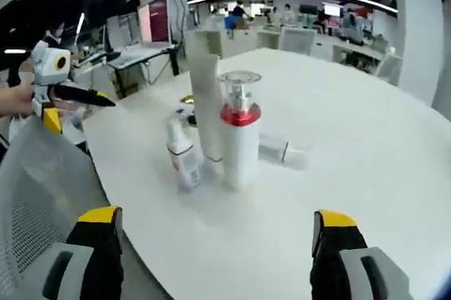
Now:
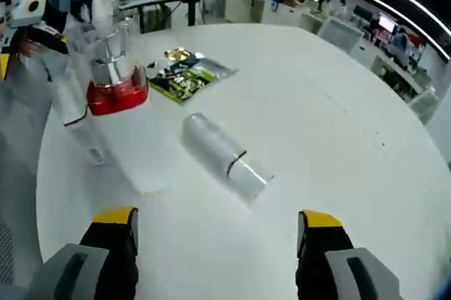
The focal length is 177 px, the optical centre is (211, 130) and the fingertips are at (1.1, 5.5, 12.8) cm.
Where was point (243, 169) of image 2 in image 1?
[293, 153]
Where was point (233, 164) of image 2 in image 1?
[285, 152]
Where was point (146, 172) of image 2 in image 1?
[249, 170]
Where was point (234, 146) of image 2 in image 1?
[279, 141]
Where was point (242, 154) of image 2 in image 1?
[286, 144]
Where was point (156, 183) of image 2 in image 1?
[250, 177]
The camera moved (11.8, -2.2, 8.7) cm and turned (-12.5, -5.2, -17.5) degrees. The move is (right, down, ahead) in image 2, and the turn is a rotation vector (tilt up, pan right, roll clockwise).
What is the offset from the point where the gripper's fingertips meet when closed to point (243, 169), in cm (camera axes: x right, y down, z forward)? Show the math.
In image 1: (293, 153)
Lens distortion: too large to triangulate
Estimated depth ~ 17.5 cm
Right of the camera ~ 3.3 cm
Down from the camera ~ 4.0 cm
From the fingertips = (right, down, depth) - fingertips = (3.3, 4.0, 17.5) - (1.1, 5.5, 12.8) = (2.2, -1.5, 4.7) cm
Would the fingertips close on that exact spot? no
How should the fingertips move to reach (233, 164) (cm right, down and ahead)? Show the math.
In image 1: (285, 152)
Lens distortion: too large to triangulate
Estimated depth ~ 17.7 cm
Right of the camera = (x - centre x) * depth / focal length = (233 - 211) * 17.7 / 177 = 2.2 cm
Down from the camera = (y - centre y) * depth / focal length = (164 - 130) * 17.7 / 177 = 3.4 cm
From the fingertips = (right, down, depth) - fingertips = (2.2, 3.4, 17.7) - (1.1, 5.5, 12.8) = (1.1, -2.1, 4.9) cm
Would the fingertips close on that exact spot? no
